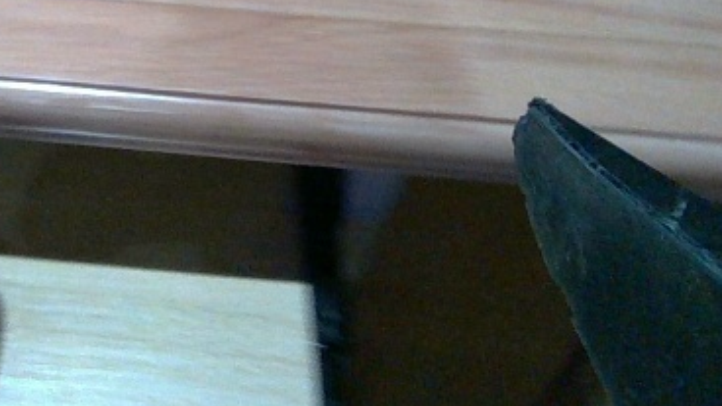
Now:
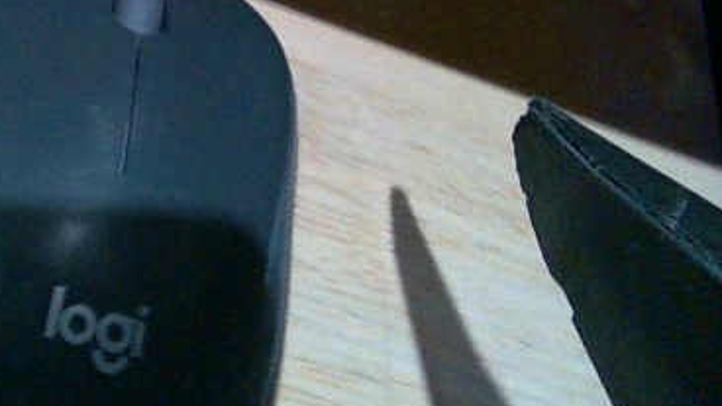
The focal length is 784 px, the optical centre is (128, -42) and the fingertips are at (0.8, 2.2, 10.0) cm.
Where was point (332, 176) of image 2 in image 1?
[43, 346]
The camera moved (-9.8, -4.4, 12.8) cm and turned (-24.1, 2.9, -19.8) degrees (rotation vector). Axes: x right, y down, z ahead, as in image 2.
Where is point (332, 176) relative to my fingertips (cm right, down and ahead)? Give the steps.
Same point in image 1: (43, 346)
Lens distortion: small
Corrected for the turn = (43, 346) rotated by (24.1, -2.9, 19.8) degrees = (-49, -56)
Parallax in x = -49 − 332 = -381 px
Pixels from centre = -49 − 128 = -177 px
Depth = (focal length × move right − pixels from centre × move ahead) / parallax = (784 × (-9.8) − (-177) × 12.8) / (-381) = (-7683.2 − (-2265.6)) / (-381) = -5417.6 / (-381) = 14.2 cm
Right of the camera = (x − centre x) × depth / focal length = (332 − 128) × 14.2 / 784 = 3.7 cm
Down from the camera = (y − centre y) × depth / focal length = (176 − (-42)) × 14.2 / 784 = 3.9 cm
From the fingertips = (right, down, depth) − fingertips = (3.7, 3.9, 14.2) − (0.8, 2.2, 10.0) = (2.9, 1.7, 4.2) cm
Would closing now pinch that exact spot? no
